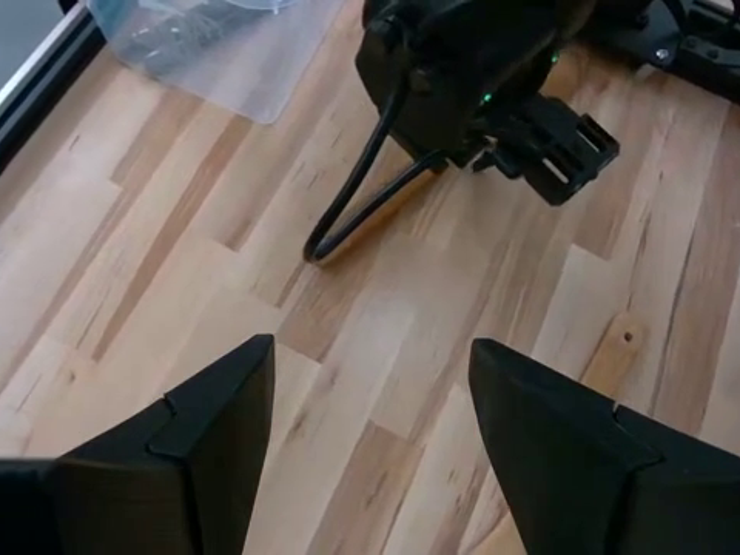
[request] What is the depth value of the spot at (202, 184)? Answer in a sentence.
[reply] Seen from the camera, the spot at (202, 184) lies at a depth of 14.6 inches.
[request] Report the depth value at the spot at (622, 43). Answer in a sentence.
[reply] The estimated depth of the spot at (622, 43) from the camera is 17.6 inches.
[request] What is the Euclidean distance between the spot at (344, 142) and the spot at (432, 121)? Answer in a sentence.
[reply] Measured point to point, the spot at (344, 142) and the spot at (432, 121) are 6.5 inches apart.
[request] distance from camera to the spot at (478, 25)? Answer in a sentence.
[reply] In camera coordinates, the spot at (478, 25) has a depth of 7.9 inches.
[request] What's the z-distance of the spot at (344, 142) from the camera? Answer in a sentence.
[reply] The camera sees the spot at (344, 142) at a depth of 15.7 inches.
[request] The spot at (316, 316) and the spot at (432, 121): which one is nearer to the camera? Answer in a sentence.
[reply] Between the spot at (316, 316) and the spot at (432, 121), the one that comes first in depth is the spot at (432, 121).
